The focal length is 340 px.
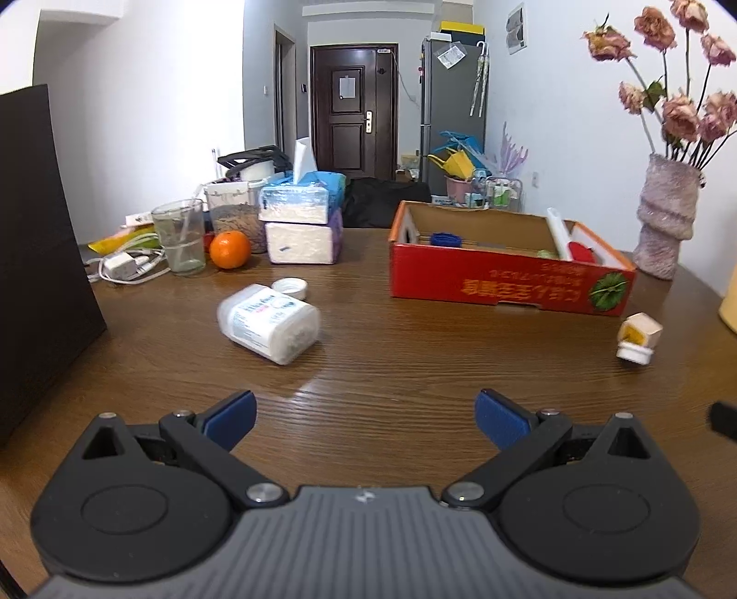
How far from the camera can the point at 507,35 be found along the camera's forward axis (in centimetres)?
167.8

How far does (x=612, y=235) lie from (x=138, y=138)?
3.453m

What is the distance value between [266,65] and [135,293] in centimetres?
307.2

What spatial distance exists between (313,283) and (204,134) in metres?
2.623

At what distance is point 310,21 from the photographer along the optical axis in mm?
3363

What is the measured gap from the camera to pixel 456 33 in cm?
225.1

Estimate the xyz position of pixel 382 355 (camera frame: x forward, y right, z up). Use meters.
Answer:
(0.322, 0.014, -0.045)

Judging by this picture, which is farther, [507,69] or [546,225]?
[507,69]

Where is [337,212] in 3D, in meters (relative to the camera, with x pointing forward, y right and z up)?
(0.535, -0.046, 0.152)

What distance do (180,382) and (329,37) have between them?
4.868 m

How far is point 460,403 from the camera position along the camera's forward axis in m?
0.266

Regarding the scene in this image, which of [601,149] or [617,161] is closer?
[617,161]

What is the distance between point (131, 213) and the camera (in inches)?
105.50

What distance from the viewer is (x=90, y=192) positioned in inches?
101.17

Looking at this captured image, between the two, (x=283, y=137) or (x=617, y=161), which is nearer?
(x=617, y=161)

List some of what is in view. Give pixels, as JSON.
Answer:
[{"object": "dark panel", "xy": [41, 258]}, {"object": "glass", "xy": [179, 237]}, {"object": "clear plastic jar", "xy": [269, 323]}]

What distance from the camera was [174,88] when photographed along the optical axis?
209.1 cm

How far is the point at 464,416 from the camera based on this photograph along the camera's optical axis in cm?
25.2
